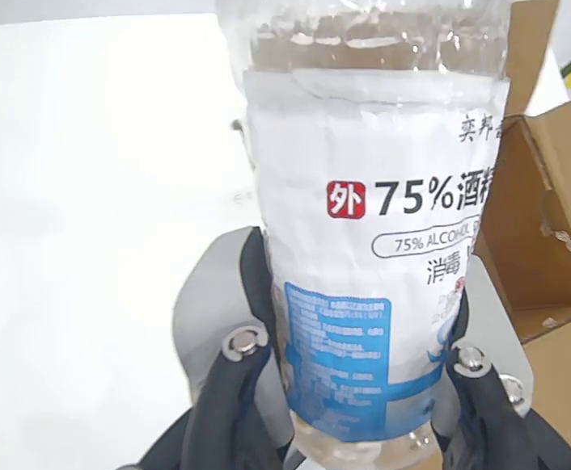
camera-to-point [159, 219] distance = 20.3 in
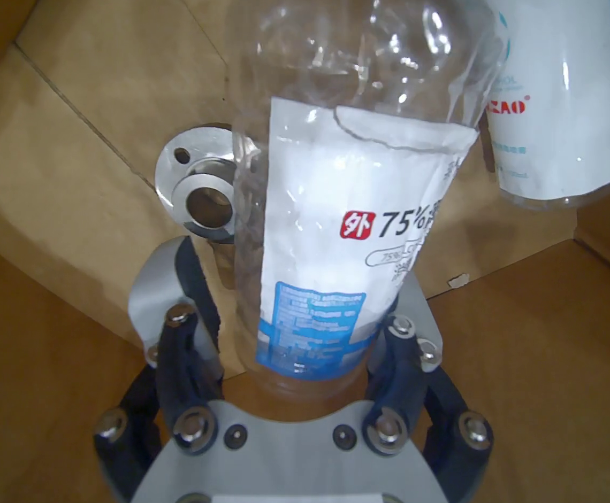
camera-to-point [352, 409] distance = 2.5 in
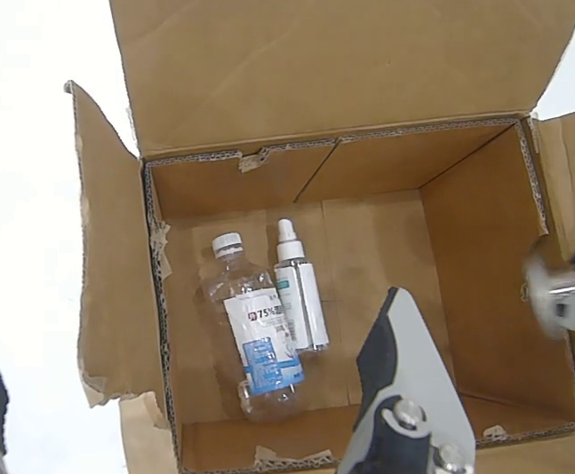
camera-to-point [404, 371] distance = 3.9 in
